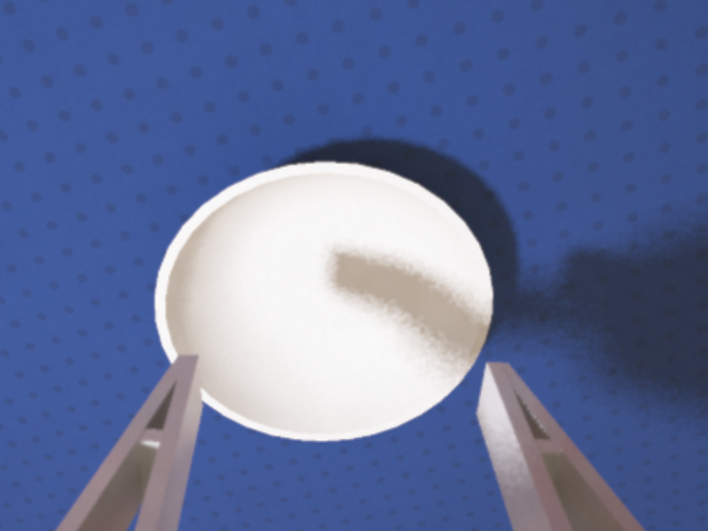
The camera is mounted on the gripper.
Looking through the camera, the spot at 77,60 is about 18.8 cm away.
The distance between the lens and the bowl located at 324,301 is 23.2 cm.
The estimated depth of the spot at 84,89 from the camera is 19.2 cm.
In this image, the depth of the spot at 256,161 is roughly 20.8 cm.
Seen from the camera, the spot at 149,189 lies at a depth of 21.0 cm.
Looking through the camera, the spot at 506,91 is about 20.3 cm away.
